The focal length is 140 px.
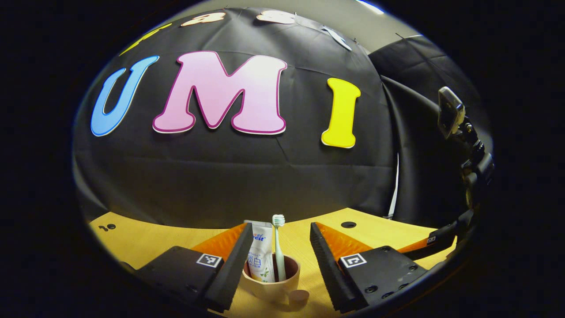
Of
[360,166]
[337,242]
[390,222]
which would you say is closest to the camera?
[337,242]

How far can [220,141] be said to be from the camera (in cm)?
34.2

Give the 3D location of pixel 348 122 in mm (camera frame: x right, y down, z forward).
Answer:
(267, -188, 507)

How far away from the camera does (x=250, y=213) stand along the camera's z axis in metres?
0.402

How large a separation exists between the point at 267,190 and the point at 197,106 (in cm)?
34.1

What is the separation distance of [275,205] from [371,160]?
50.2cm

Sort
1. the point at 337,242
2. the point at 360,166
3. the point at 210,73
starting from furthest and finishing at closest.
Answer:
1. the point at 360,166
2. the point at 210,73
3. the point at 337,242

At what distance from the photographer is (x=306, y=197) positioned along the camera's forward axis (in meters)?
0.459

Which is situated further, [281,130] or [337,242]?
[281,130]

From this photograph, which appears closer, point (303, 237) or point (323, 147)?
point (303, 237)

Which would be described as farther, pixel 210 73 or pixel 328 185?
pixel 328 185

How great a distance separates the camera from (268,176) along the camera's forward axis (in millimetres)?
412

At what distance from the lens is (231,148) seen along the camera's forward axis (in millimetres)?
357

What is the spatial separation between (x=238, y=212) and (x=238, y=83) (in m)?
0.432

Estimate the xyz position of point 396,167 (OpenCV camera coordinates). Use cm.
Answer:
(71.4, 3.1, 67.4)

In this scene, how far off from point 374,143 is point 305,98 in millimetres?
428

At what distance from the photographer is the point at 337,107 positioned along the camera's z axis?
48.3cm

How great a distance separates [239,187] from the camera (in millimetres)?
380

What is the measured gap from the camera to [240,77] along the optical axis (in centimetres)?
33.3

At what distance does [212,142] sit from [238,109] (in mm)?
125

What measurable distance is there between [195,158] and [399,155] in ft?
3.247

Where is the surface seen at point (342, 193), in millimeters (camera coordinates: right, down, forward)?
(243, 138, 526)

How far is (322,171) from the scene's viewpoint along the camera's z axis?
478 mm
